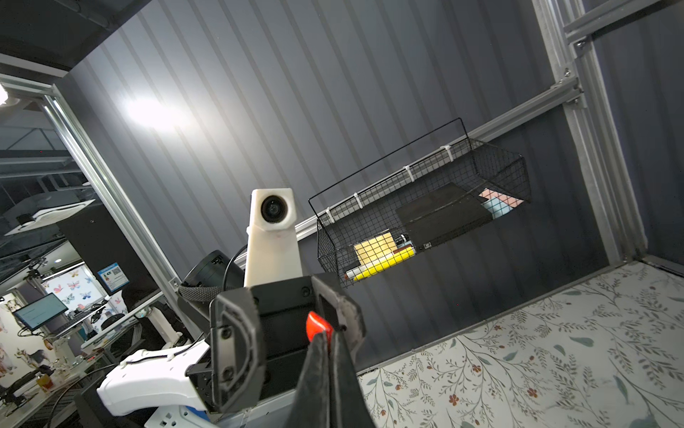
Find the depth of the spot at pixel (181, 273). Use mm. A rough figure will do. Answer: 635 millimeters
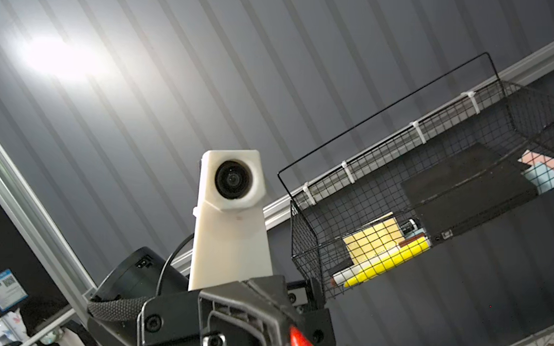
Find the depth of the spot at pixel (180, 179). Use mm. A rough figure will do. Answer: 596 millimeters
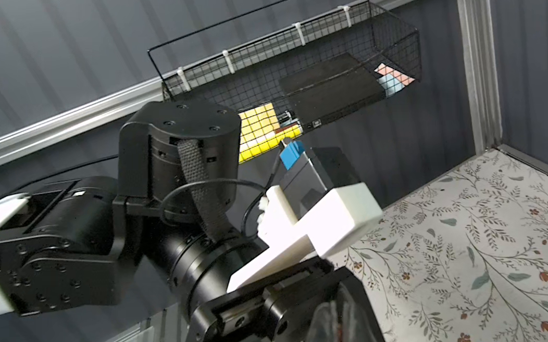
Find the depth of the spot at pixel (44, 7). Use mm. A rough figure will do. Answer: 515 millimeters
